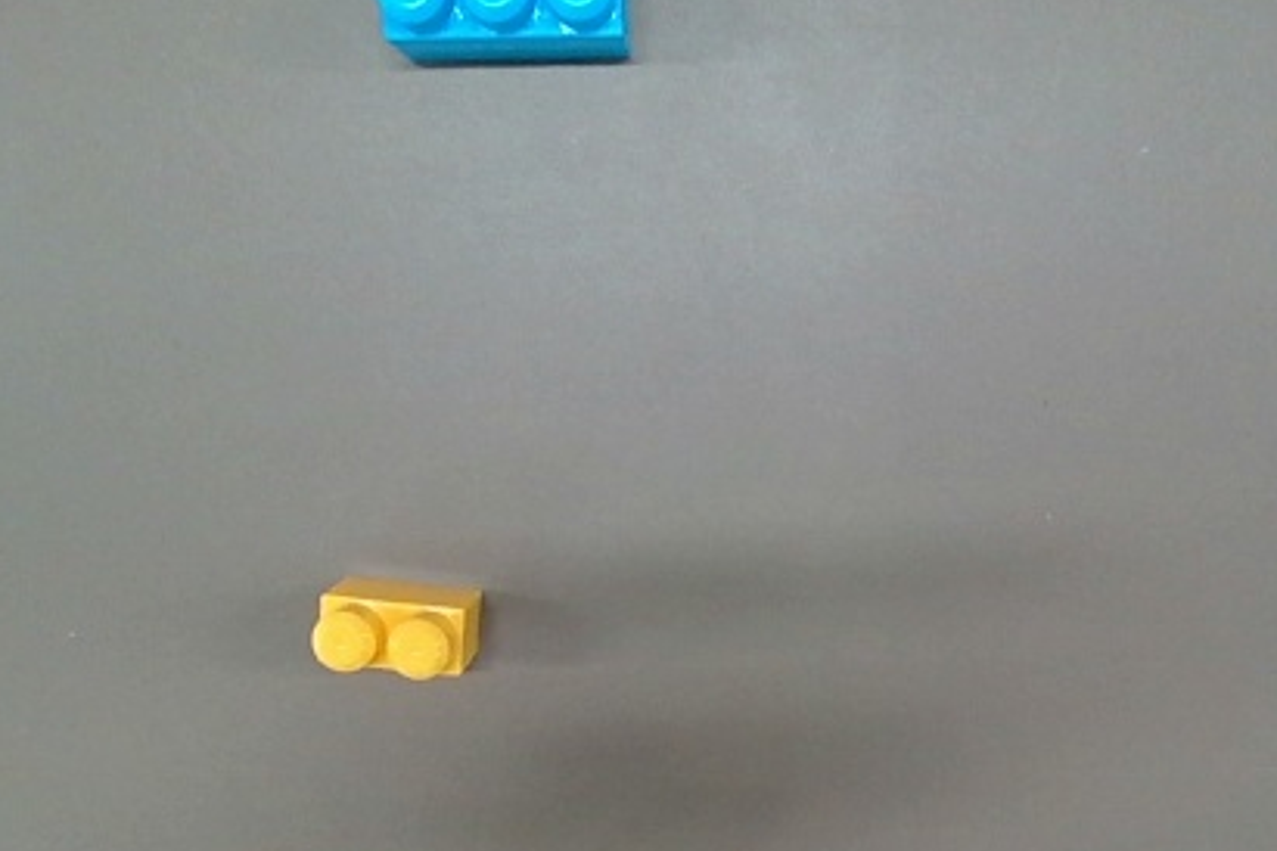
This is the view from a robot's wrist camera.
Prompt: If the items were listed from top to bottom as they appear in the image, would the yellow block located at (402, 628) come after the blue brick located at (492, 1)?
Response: Yes

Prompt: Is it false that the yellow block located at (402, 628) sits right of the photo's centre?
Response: Yes

